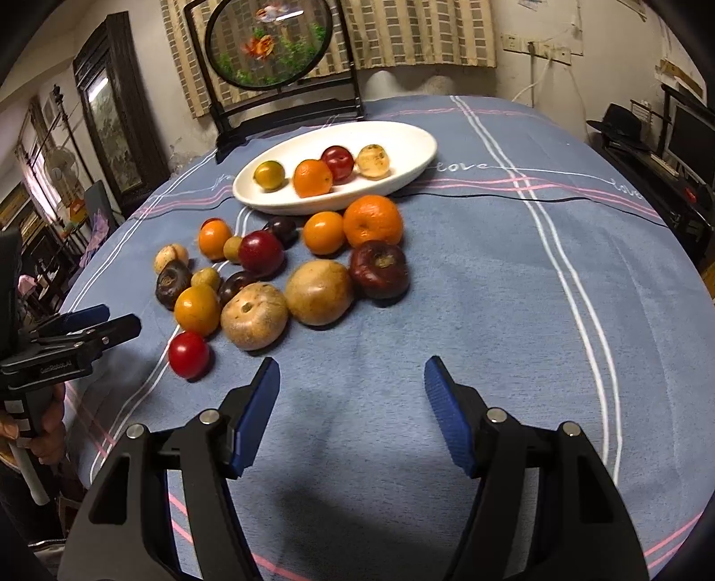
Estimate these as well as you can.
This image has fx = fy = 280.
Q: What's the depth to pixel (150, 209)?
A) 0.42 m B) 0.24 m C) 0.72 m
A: A)
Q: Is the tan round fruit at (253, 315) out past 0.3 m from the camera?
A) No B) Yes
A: A)
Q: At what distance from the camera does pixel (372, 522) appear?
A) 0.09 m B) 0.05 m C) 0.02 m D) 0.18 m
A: A)
